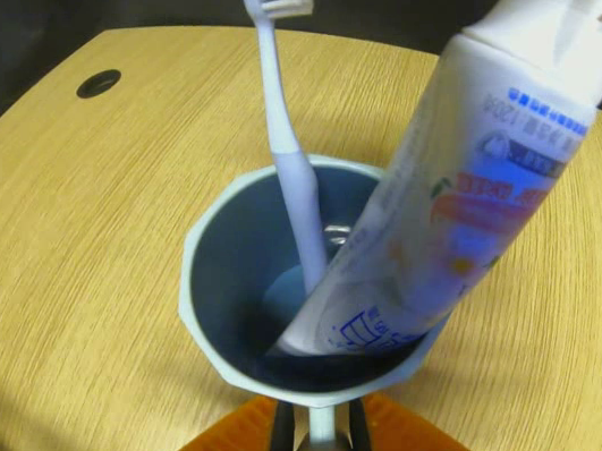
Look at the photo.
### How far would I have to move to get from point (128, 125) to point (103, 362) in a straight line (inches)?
9.7 inches

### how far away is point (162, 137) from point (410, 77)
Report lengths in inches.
9.8 inches

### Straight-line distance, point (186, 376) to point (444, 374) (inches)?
6.0 inches

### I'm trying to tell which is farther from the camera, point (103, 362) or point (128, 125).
point (128, 125)

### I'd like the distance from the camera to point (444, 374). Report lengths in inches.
7.3 inches

